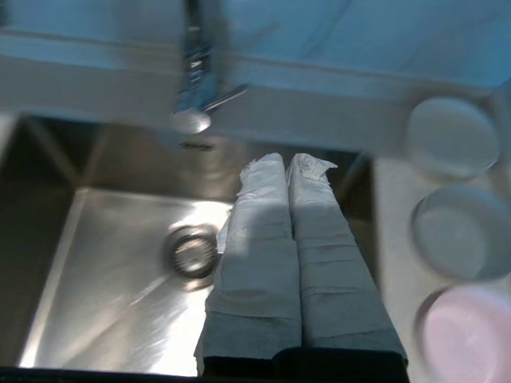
Let's figure out how wide the white bowl at <453, 148> is. Tell me briefly.
Answer:
Roughly 4.9 inches.
Straight-line distance, the drain strainer at <191, 255> to the white bowl at <453, 148>? Tell me briefly.
Answer:
I'd say 18.4 inches.
